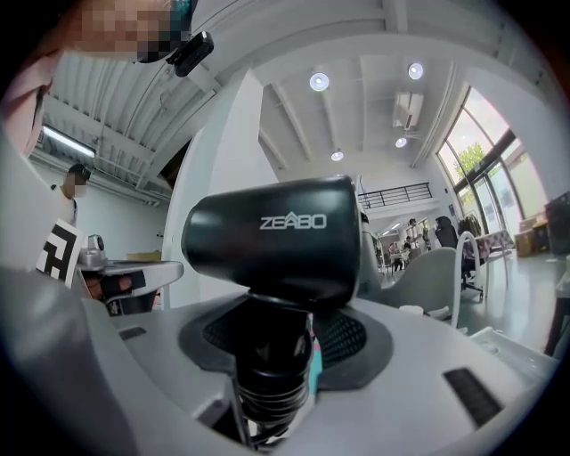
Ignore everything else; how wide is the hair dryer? 78 mm
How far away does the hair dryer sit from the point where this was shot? 77 mm
